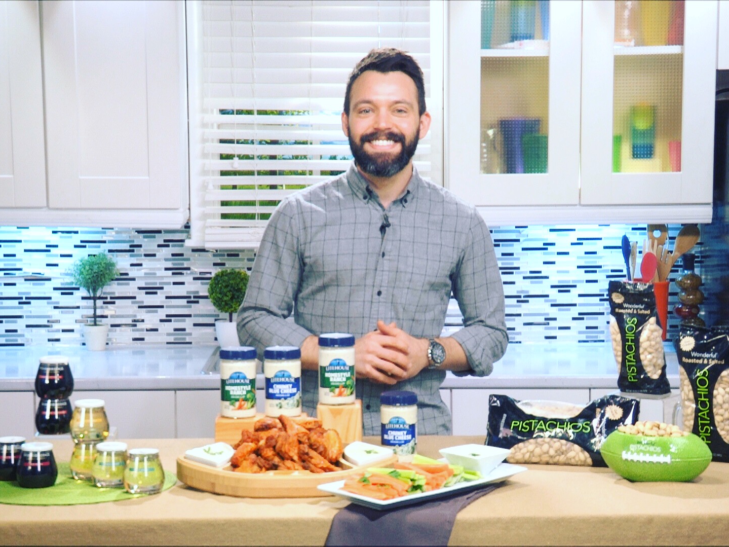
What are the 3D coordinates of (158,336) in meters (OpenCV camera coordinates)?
(-0.79, 0.24, 3.46)

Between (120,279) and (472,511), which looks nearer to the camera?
(472,511)

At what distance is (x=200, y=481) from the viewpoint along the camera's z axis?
1507 mm

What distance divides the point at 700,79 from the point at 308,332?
5.71 feet

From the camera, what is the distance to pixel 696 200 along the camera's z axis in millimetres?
3044

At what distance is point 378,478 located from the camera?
56.5 inches

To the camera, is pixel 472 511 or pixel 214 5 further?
pixel 214 5

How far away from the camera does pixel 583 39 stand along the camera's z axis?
3.03 meters

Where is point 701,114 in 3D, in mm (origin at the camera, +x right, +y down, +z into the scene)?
(1140, -536, 3032)

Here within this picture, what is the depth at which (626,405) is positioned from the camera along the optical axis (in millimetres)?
1691

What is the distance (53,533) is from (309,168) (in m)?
1.95

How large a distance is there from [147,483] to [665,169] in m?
2.22

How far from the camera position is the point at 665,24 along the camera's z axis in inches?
120

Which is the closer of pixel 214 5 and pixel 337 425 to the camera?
pixel 337 425

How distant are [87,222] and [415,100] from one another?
4.68 ft

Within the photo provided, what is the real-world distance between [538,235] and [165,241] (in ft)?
4.69

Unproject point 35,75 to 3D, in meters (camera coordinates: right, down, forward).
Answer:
(-1.09, -0.66, 3.01)

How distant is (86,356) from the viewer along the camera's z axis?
3198 millimetres

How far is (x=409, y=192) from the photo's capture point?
2241 millimetres

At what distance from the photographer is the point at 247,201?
3.20 meters

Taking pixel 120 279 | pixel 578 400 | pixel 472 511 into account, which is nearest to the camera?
pixel 472 511

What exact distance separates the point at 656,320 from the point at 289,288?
863 millimetres

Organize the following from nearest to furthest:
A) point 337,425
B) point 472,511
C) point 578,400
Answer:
1. point 472,511
2. point 337,425
3. point 578,400
